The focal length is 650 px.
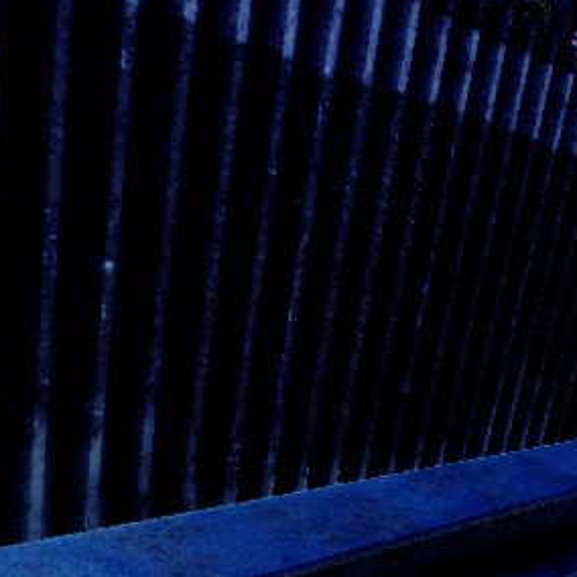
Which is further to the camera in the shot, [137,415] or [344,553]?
[137,415]

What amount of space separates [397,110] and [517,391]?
4.81 m

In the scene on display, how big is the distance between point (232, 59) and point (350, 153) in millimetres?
1590

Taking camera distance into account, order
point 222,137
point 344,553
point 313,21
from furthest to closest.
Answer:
point 313,21 > point 222,137 > point 344,553

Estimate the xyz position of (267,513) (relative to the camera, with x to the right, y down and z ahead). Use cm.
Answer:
(-6, 61, 168)

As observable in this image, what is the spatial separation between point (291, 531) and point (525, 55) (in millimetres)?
7968

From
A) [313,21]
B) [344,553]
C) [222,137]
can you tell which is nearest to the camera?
[344,553]

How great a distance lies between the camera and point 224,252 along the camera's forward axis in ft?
20.7

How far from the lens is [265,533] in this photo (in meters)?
1.57

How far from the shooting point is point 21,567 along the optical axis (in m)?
1.29

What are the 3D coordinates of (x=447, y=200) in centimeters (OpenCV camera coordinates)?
(196, -102, 812)

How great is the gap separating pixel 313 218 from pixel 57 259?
2.70 m

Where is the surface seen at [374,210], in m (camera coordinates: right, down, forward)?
(0.96, -0.80, 7.26)

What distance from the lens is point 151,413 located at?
6.04 metres

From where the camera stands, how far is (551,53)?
8507mm

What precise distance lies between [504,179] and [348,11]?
10.6 feet

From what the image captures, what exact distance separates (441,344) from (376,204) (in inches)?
87.7

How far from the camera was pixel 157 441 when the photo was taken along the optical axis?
6.23m

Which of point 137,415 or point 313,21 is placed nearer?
point 137,415

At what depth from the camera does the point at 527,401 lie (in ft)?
32.6

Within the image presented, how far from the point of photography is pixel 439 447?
8.81 metres

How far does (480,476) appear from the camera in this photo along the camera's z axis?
2.17m
